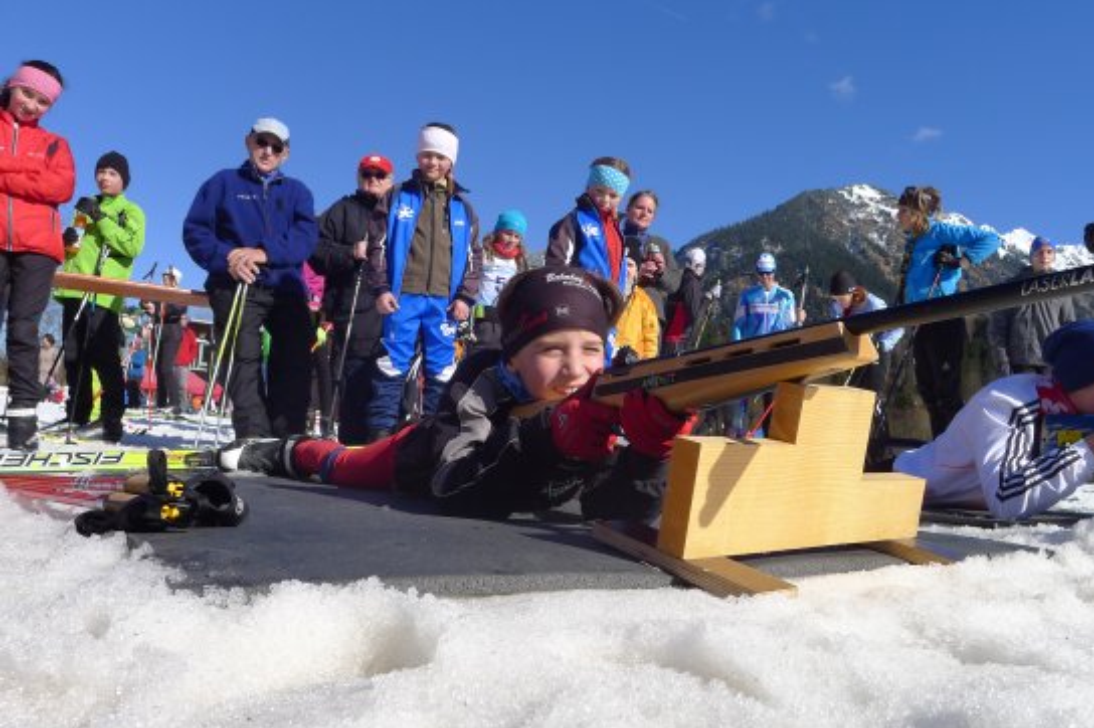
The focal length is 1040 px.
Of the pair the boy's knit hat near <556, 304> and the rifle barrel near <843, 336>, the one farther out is the boy's knit hat.
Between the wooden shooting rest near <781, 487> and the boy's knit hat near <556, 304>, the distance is 0.54 m.
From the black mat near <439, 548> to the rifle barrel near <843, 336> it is 0.51 m.
